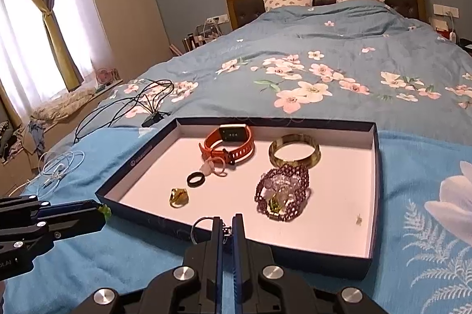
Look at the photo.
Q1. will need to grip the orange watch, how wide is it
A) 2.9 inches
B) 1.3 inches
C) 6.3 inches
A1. A

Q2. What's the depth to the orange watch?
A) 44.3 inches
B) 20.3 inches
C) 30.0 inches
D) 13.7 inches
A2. D

